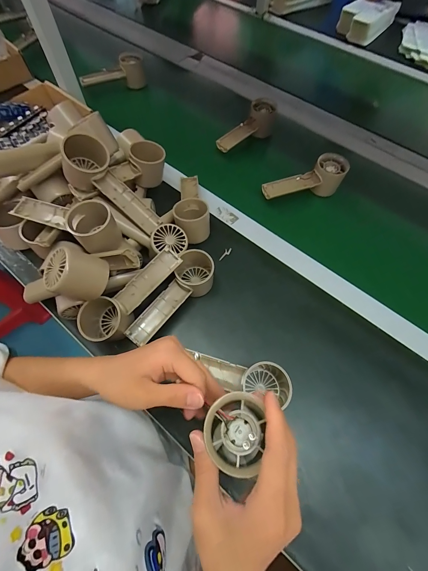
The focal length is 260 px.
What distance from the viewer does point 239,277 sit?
0.426m

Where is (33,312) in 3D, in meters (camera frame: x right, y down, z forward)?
(-0.748, 0.112, 1.069)

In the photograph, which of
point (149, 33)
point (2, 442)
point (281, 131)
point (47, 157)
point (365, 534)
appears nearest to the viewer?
point (2, 442)

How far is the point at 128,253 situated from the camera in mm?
333

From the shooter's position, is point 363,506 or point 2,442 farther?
point 363,506

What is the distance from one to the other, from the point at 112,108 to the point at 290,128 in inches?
21.55

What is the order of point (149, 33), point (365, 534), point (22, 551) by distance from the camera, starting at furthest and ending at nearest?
point (149, 33) → point (365, 534) → point (22, 551)

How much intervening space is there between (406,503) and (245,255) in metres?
0.377

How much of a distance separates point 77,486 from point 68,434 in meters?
0.038

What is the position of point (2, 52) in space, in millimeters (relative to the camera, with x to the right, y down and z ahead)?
(-519, -571, 633)

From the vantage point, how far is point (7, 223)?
0.385m

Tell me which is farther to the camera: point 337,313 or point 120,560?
point 337,313

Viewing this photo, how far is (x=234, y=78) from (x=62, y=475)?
924 mm

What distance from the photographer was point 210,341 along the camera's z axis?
396 mm

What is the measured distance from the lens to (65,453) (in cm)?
19.5

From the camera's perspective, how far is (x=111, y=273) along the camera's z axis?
1.226 ft

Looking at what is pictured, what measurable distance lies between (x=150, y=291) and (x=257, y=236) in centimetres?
21.7

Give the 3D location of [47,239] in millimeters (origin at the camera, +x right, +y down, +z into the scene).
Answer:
(-236, -66, 367)

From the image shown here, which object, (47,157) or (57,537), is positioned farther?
(47,157)

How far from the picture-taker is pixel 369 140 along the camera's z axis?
23.71 inches

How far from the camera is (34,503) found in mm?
162

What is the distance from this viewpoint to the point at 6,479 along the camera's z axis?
6.25 inches

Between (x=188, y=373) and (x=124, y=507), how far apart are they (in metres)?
0.111
